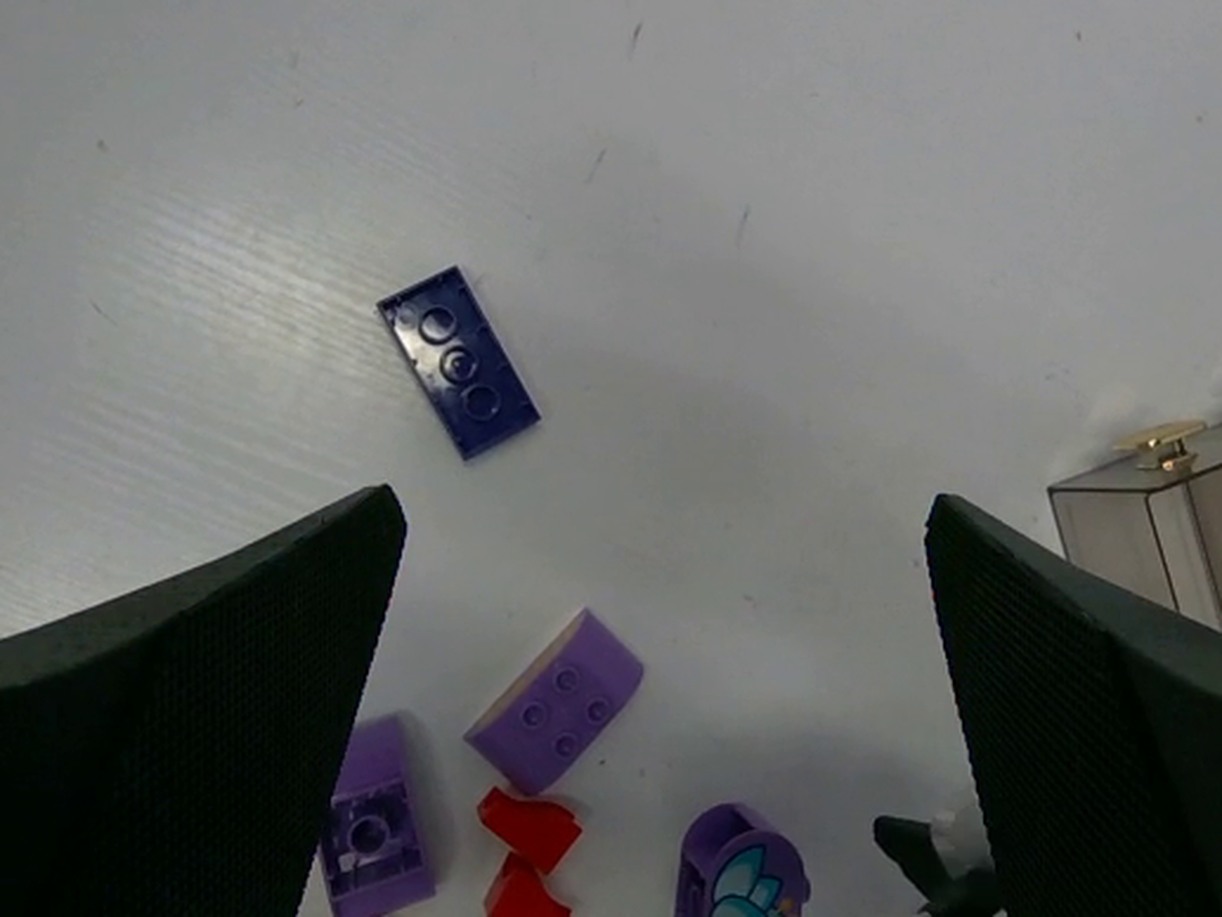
<question>is a 63 mm opening between the fingers wide enough for the purple lego near (582, 681)? Return a boolean.</question>
<answer>true</answer>
<question>How should the purple lego near (582, 681) be displaced, using the camera's left/right, up/down and forward/back directions, so that it sits where the lilac curved brick near (743, 887) is? I need it in millimetres.</question>
<answer>right by 56 mm; down by 73 mm; forward by 1 mm</answer>
